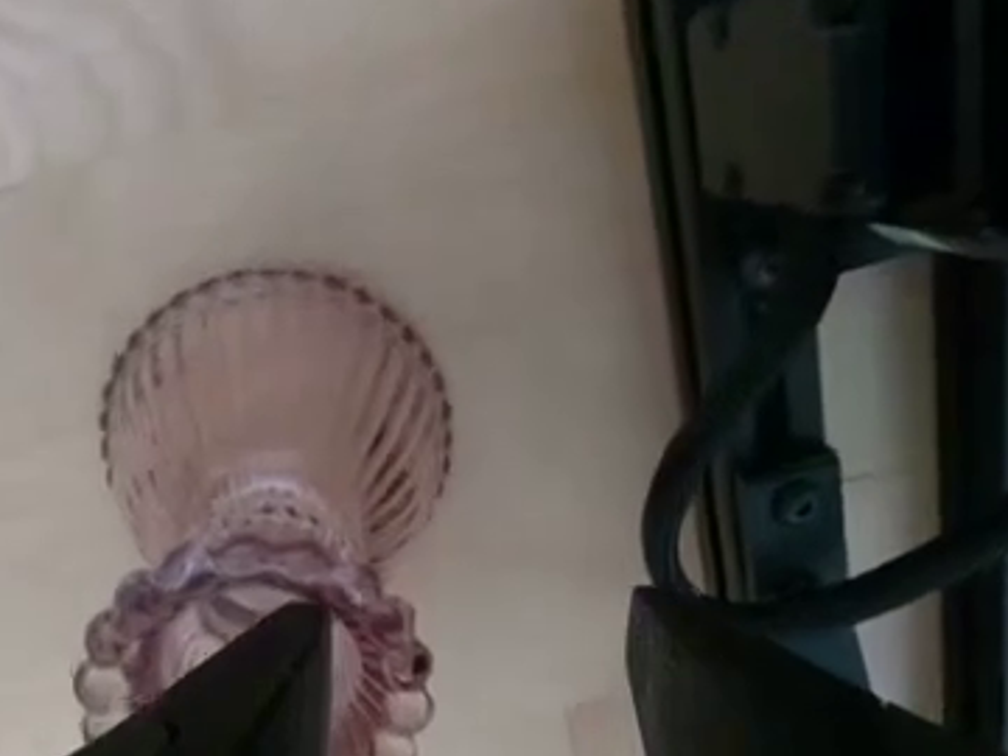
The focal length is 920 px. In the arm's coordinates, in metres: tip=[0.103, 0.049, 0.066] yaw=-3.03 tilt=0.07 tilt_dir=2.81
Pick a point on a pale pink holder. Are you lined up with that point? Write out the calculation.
Pale pink holder: pixel (278, 399)
Spot straight below the gripper: (425, 421)
Offset right in the picture ≈ -0.028 m
Offset up in the picture ≈ 0.006 m
Picture right, in the arm's axes = (cos(yaw), sin(yaw)) = (cos(-3.03), sin(-3.03)) = (-0.994, -0.111)
Picture up, in the arm's axes = (-sin(yaw), cos(yaw)) = (0.111, -0.994)
Move = offset right * picture right + offset up * picture up = -0.028 * (-0.994, -0.111) + 0.006 * (0.111, -0.994) = (0.028, -0.003) m
Target = tip + move = (0.103, 0.049) + (0.028, -0.003) = (0.131, 0.046) m
Distance to move = sqrt(0.028^2 + (-0.003)^2) = 0.028 m
Lined up (within 0.02 m)? 0.028 >= 0.02, so no
